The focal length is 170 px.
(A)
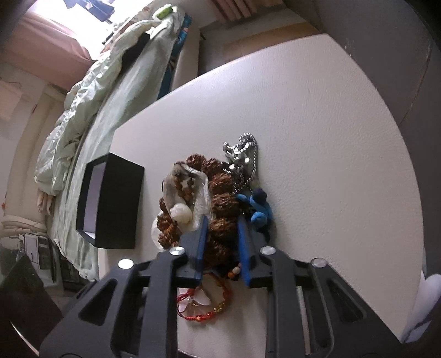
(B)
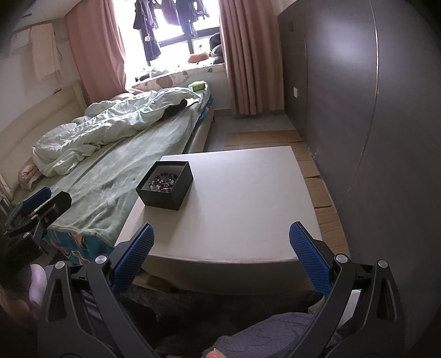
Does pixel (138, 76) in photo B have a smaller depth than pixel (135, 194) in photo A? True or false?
false
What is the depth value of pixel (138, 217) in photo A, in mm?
about 205 mm
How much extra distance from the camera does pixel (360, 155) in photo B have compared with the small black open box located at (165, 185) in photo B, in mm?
about 115 mm
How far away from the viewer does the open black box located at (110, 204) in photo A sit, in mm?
about 173 mm
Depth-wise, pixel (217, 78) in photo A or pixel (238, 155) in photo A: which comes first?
pixel (238, 155) in photo A
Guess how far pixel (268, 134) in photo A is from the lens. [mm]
about 145 mm
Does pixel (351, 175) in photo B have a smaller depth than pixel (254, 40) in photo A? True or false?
true
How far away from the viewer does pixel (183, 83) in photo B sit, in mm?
about 1739 mm
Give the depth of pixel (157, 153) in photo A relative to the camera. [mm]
about 218 mm
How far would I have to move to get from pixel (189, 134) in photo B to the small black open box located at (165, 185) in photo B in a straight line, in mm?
about 585 mm
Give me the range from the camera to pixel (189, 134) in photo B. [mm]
about 942 mm
